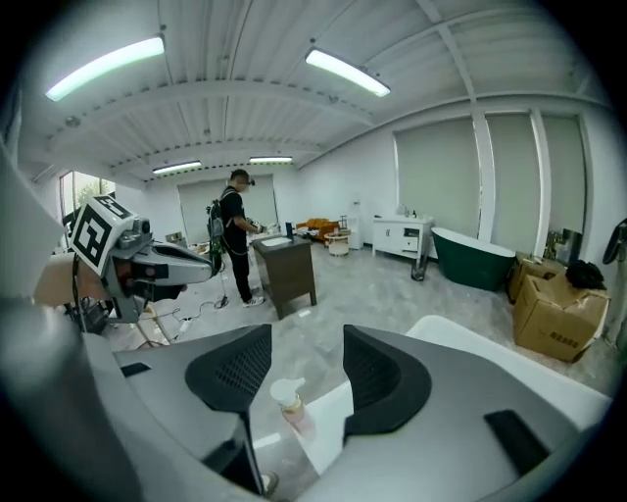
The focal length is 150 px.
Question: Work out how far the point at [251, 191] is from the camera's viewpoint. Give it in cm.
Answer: It's about 444.0 cm away.

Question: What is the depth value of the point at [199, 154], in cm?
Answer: Looks like 226.8 cm.

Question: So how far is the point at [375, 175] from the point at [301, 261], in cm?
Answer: Just about 263.7 cm.

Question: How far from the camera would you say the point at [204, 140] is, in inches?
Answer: The point at [204, 140] sits about 84.2 in away.

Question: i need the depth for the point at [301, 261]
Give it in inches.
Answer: Approximately 56.3 in.

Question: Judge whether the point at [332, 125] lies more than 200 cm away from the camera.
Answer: Yes.

